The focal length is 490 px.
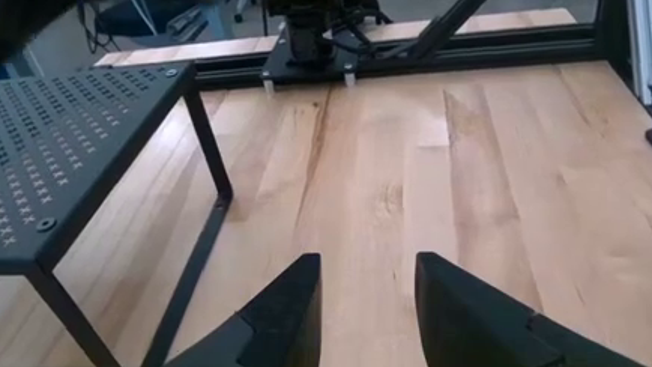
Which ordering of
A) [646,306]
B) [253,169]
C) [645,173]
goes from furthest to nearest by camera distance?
[253,169] → [645,173] → [646,306]

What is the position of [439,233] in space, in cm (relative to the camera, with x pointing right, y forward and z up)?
(9.2, 39.4, -4.1)

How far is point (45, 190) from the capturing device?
10.61 inches

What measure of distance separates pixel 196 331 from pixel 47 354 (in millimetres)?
112

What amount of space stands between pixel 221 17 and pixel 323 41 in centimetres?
211.9

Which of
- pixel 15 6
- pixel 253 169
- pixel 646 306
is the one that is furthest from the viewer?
pixel 253 169

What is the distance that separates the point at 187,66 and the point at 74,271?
0.672 feet

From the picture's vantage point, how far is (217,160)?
0.451 meters

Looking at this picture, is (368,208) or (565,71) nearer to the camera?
(368,208)

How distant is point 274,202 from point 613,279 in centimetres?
28.2

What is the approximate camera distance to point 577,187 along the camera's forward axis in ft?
1.365

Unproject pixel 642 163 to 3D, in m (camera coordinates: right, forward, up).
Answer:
(0.281, 0.430, 0.018)

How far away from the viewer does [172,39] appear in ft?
8.155

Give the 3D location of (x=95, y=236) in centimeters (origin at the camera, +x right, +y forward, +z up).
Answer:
(-21.7, 45.6, -5.0)

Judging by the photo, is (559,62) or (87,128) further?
(559,62)

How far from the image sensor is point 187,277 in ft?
1.293

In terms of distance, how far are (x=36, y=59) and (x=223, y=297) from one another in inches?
123.89

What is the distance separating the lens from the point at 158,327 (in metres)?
0.356

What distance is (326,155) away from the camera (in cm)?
51.0

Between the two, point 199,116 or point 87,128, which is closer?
point 87,128

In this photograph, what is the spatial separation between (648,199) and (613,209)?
32 millimetres

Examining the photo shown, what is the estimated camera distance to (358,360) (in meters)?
0.313

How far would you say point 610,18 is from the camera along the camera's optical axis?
56.1 cm
